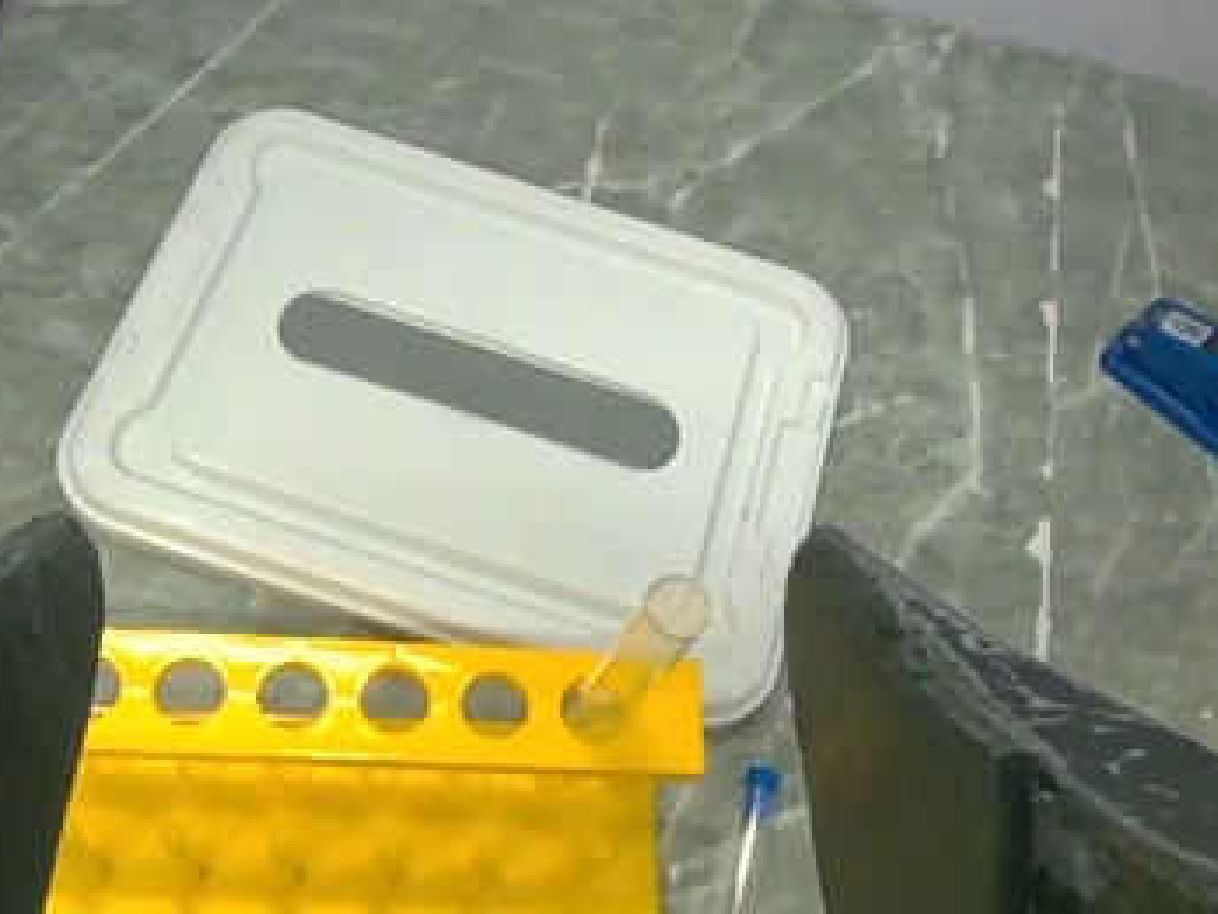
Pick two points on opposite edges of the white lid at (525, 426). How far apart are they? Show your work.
True span: about 29.1 cm
Edge pixels: (133, 300), (809, 518)
Span in pixels = sqrt((809 - 133)^2 + (518 - 300)^2) = 710 px
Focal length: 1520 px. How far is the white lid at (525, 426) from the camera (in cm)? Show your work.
Depth = focal length * true span / span in pixels = 1520 * 29.1 / 710 = 62.3 cm
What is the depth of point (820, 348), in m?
0.656
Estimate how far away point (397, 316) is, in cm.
63.4
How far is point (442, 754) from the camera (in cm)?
46.8
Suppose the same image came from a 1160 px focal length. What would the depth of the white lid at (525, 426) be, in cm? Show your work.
Depth = focal length * true span / span in pixels = 1160 * 29.1 / 710 = 47.5 cm
